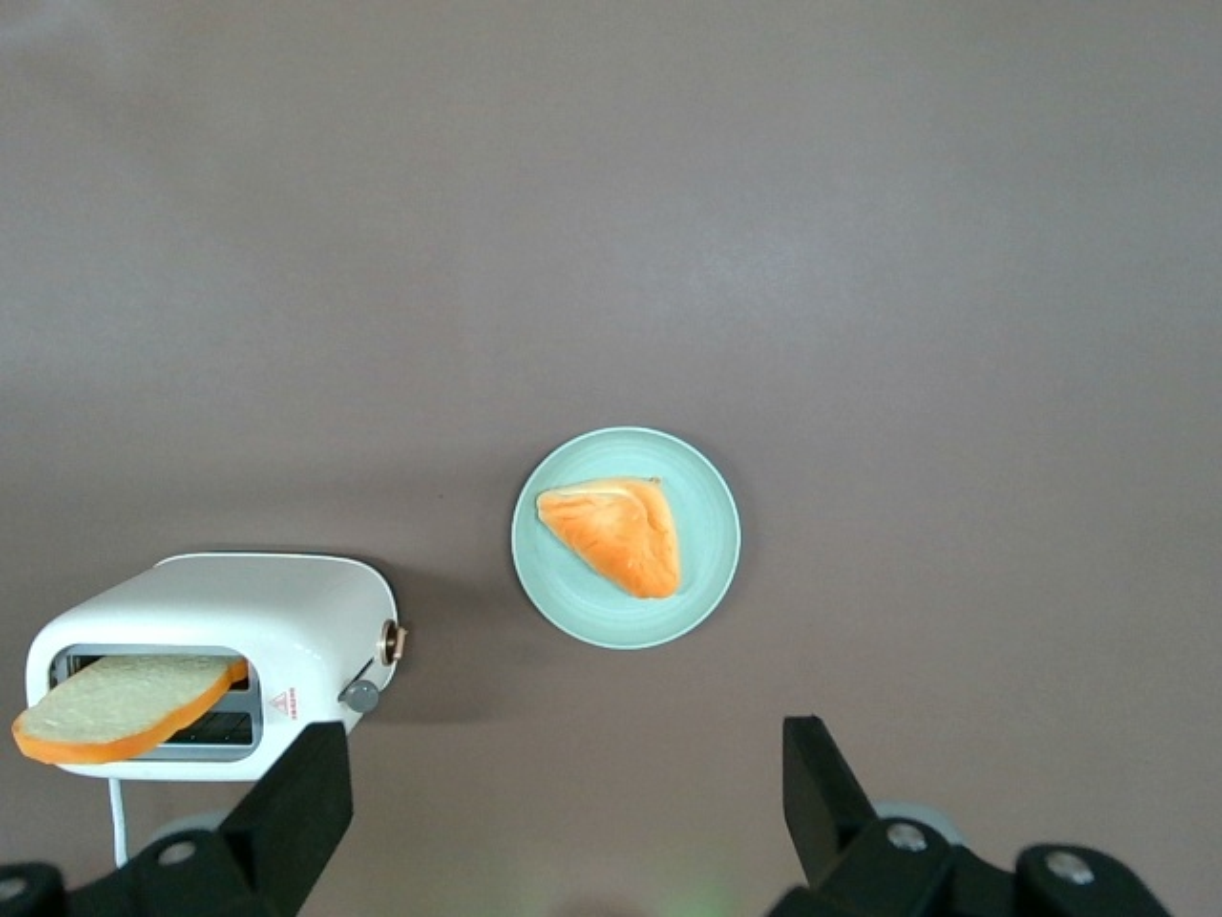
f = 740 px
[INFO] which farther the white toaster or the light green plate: the light green plate
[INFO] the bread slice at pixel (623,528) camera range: 24.7 in
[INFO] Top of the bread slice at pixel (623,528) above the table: 1.6 in
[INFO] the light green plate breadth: 7.9 in
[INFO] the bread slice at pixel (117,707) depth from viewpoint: 18.8 in
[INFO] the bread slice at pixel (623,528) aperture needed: 4.1 in
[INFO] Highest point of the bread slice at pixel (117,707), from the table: 9.3 in
